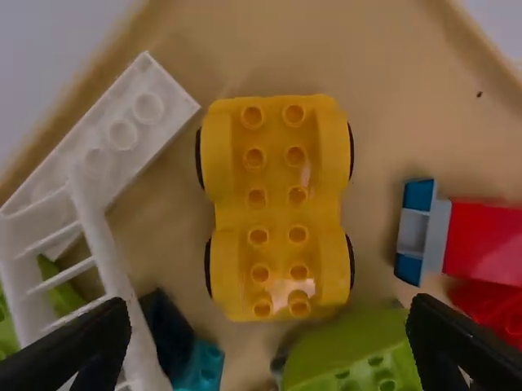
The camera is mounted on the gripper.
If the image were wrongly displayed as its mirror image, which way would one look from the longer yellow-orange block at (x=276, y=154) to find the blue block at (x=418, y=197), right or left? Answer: Left.
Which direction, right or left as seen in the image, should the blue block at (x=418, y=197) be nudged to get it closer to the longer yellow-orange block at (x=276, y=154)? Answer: Left.
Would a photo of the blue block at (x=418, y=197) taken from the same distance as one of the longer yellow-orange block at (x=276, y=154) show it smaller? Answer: Yes.
